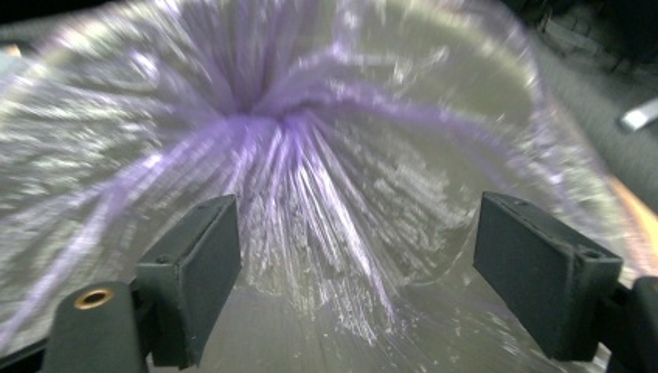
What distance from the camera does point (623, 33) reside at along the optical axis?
1385mm

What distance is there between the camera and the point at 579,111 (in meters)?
1.348

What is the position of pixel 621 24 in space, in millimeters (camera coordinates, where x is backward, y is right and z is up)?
(-1392, 1215, 673)

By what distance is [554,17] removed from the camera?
162.2 centimetres

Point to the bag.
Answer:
[295,156]

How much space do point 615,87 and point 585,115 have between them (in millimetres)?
259

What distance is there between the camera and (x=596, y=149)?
1257mm

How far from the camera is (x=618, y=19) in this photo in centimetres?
141.1

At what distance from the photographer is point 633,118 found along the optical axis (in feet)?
4.282

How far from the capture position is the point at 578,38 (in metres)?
1.563

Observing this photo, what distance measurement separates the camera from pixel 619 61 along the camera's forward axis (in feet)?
4.864

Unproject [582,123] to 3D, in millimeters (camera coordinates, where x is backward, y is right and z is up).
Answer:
(-1315, 1000, 247)
